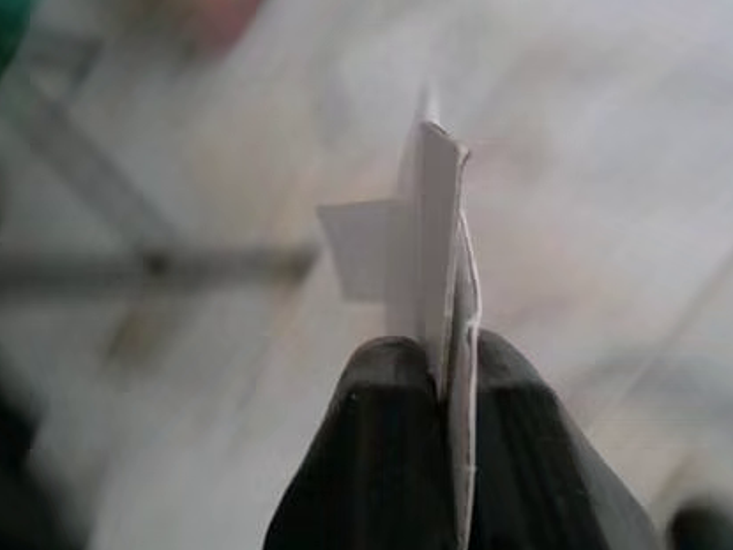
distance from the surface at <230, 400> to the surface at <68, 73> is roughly forty-seven centimetres
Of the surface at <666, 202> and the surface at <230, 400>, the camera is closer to the surface at <666, 202>.
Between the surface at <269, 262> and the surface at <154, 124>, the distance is twenty-three centimetres.
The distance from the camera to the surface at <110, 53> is eighty-nine centimetres.
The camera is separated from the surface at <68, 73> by ninety-one centimetres.
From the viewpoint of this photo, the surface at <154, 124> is eighty-six centimetres away.
